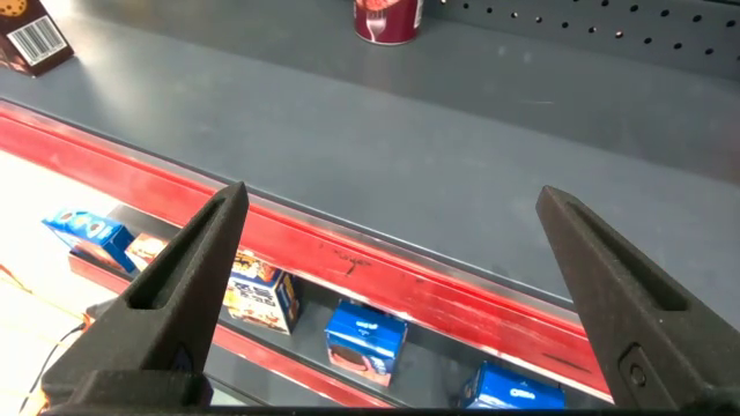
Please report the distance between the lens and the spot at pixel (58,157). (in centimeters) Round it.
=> The depth is 32 centimeters.
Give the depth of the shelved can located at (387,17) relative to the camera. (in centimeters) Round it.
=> It's 39 centimeters away.
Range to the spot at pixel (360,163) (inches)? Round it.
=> I'd estimate 12 inches.
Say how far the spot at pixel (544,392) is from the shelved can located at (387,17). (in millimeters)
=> Just about 430 millimeters.
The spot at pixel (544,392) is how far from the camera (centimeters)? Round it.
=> Looks like 41 centimeters.
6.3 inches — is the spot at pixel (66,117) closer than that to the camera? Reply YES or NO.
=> NO.
